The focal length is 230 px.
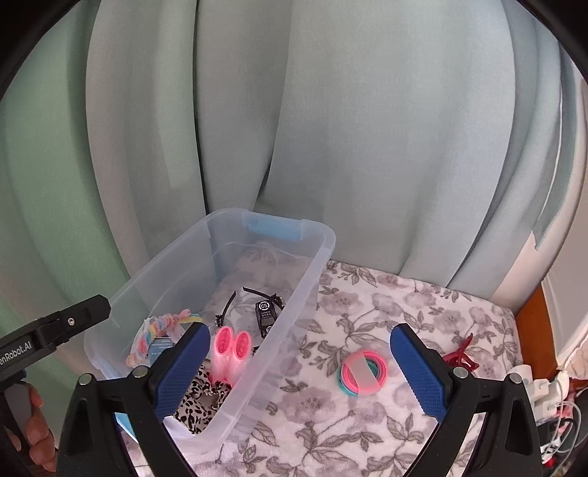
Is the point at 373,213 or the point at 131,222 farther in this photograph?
the point at 373,213

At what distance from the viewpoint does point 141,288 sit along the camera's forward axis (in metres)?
0.24

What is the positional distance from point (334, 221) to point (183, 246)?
9.87 inches

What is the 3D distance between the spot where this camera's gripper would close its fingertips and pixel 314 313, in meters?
0.25

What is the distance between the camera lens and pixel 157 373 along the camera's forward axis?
6.4 cm

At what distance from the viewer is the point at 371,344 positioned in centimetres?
32.7

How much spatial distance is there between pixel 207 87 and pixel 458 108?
0.35 meters

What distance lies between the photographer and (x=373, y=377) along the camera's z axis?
0.26 m

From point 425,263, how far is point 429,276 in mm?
38

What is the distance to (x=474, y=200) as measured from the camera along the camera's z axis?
24.3 cm

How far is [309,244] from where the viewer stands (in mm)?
315

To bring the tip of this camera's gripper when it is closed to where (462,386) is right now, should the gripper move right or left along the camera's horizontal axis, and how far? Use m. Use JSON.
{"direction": "right", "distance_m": 0.057}

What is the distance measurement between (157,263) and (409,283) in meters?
0.44

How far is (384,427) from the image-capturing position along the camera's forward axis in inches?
8.69

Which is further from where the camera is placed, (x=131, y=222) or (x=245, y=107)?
(x=245, y=107)

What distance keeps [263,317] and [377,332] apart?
0.19 metres

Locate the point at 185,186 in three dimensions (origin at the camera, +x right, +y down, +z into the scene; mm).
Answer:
(-176, -114, 309)

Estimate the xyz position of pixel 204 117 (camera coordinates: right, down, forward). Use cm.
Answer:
(-14.1, -21.6, 27.2)

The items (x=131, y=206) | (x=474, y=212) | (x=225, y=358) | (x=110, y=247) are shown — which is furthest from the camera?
(x=110, y=247)

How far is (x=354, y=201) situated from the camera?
343mm

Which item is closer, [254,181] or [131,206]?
[131,206]

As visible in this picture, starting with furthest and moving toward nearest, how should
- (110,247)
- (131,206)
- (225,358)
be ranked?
(110,247) > (131,206) > (225,358)

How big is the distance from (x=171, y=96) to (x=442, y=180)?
398mm

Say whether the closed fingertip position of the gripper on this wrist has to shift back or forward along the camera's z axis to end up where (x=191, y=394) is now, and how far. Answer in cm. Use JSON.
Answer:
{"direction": "forward", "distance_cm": 2.3}

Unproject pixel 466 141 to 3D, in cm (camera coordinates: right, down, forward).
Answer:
(21.6, -15.0, 19.7)

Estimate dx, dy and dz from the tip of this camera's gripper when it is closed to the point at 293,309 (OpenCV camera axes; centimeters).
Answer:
(-0.4, 0.8, 6.7)

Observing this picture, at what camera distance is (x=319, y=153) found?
0.974 ft
